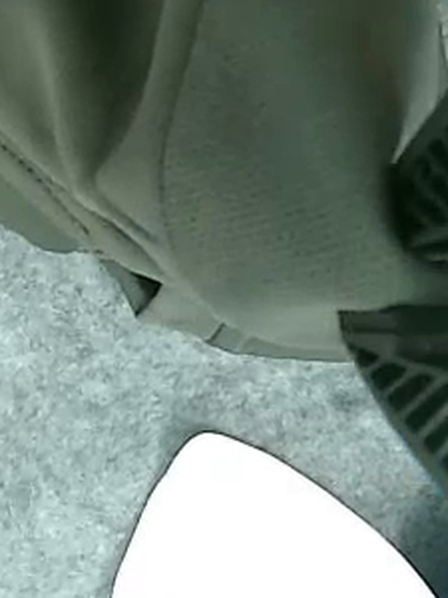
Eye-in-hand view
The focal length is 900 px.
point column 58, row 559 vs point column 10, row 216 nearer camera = point column 10, row 216
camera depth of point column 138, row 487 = 25.5 cm
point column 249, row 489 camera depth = 24.9 cm
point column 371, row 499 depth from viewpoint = 25.7 cm
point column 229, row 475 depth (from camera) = 24.8 cm
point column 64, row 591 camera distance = 26.9 cm
